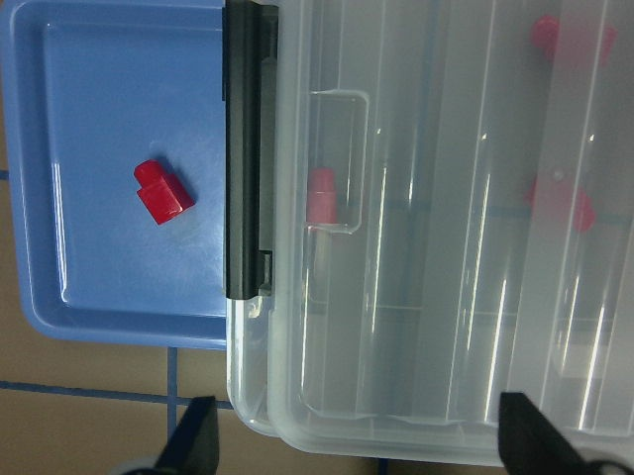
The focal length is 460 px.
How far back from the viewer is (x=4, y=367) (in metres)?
0.534

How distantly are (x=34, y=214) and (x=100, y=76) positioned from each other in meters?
0.150

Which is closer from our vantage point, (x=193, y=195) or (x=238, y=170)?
(x=238, y=170)

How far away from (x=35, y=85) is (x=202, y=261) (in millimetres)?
227

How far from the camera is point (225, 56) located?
0.276 metres

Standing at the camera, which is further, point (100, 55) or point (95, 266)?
point (95, 266)

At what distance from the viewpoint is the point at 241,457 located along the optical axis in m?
0.546

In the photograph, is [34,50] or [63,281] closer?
[34,50]

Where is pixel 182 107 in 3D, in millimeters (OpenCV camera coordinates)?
(-136, -123, 443)

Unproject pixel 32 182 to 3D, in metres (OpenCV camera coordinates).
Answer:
(-0.284, -0.052, 0.447)

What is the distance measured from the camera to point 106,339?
1.616 ft

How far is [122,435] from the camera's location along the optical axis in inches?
21.61

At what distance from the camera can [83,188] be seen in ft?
1.541

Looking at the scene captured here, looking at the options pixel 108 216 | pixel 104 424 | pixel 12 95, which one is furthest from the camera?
pixel 104 424

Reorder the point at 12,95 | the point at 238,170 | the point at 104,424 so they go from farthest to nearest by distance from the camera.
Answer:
the point at 104,424 → the point at 12,95 → the point at 238,170

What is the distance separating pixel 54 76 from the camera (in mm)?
438

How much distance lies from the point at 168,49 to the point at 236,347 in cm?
28.4

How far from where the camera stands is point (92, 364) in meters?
0.525

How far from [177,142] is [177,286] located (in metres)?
0.152

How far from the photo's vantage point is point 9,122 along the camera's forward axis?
1.395 feet

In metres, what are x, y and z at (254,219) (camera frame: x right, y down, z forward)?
(-0.046, -0.011, 0.299)

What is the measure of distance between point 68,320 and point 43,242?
0.088m
